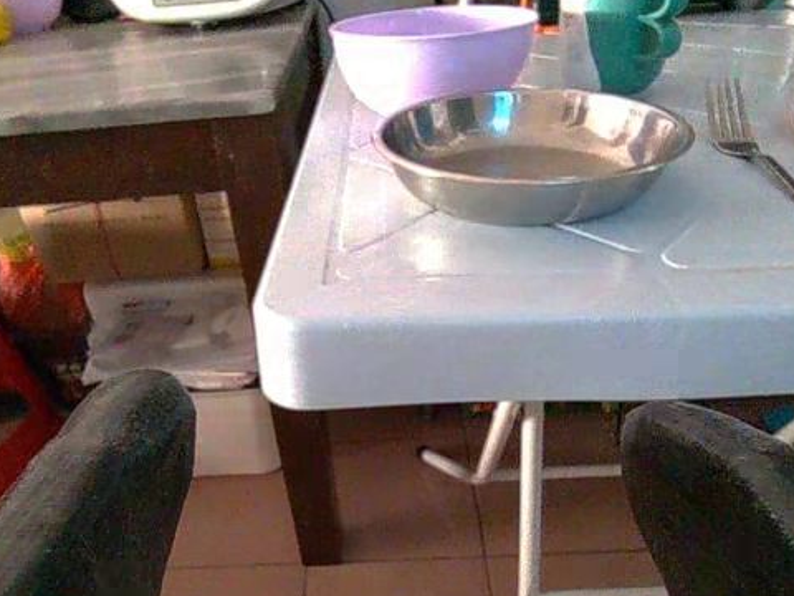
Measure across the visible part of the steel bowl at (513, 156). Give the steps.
Actual span ≈ 13.5 cm
Edge pixels: (384, 156), (679, 156)
Apparent span = 679 - 384 = 295 px
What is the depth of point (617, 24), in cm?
44.9
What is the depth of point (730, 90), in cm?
49.2
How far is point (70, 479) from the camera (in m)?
0.070
